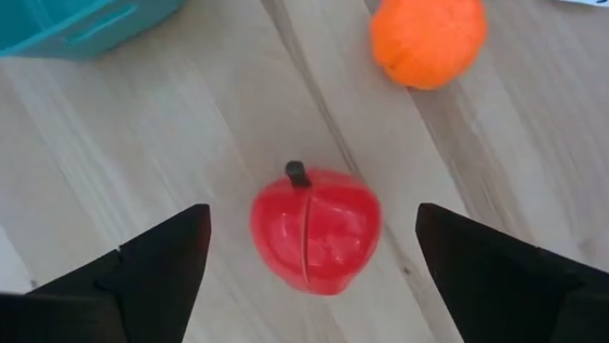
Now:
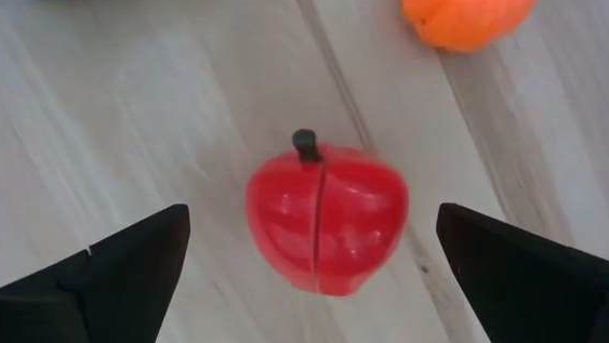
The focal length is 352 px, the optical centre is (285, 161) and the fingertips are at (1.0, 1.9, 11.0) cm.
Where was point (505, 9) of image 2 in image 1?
[454, 59]
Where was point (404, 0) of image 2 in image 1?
[375, 51]
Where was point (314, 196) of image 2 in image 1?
[304, 215]
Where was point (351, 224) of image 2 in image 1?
[335, 236]
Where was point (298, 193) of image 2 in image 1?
[292, 212]
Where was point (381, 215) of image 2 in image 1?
[360, 228]
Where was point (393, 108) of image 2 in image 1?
[372, 134]
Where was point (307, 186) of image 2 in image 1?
[299, 207]
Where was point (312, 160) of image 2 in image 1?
[302, 185]
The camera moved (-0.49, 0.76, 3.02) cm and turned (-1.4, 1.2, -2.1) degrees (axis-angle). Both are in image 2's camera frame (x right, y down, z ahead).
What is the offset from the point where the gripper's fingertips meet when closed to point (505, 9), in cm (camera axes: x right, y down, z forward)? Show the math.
In image 1: (454, 59)
Lens distortion: small
Without the rotation = (454, 59) rotated by (1.4, -1.2, 2.1) degrees = (450, 57)
Disparity in x = 450 - 505 = -55 px
Pixels from centre = 450 - 285 = 165 px
Depth = (focal length * move right - pixels from centre * move ahead) / disparity = (352 * (-0.49) - 165 * 3.02) / (-55) = (-172.48 - 498.3) / (-55) = -670.78 / (-55) = 12.2 cm
Right of the camera: about 7.8 cm
Down from the camera: about -5.4 cm
Offset = (right, down, depth) - fingertips = (7.8, -5.4, 12.2) - (1.0, 1.9, 11.0) = (6.8, -7.3, 1.2) cm
Between the fingers? no
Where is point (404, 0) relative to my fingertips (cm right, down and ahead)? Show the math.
In image 1: (375, 51)
Lens distortion: small
Without the rotation = (375, 51) rotated by (1.4, -1.2, 2.1) degrees = (372, 45)
Disparity in y = 45 - 0 = 45 px
Pixels from centre = 45 - 161 = -116 px
Depth = (focal length * move down - pixels from centre * move ahead) / disparity = (352 * 0.76 - (-116) * 3.02) / 45 = (267.52 - (-350.32)) / 45 = 617.84 / 45 = 13.7 cm
Right of the camera = (x - centre x) * depth / focal length = (404 - 285) * 13.7 / 352 = 4.6 cm
Down from the camera = (y - centre y) * depth / focal length = (0 - 161) * 13.7 / 352 = -6.3 cm
Offset = (right, down, depth) - fingertips = (4.6, -6.3, 13.7) - (1.0, 1.9, 11.0) = (3.6, -8.2, 2.7) cm
Between the fingers? no
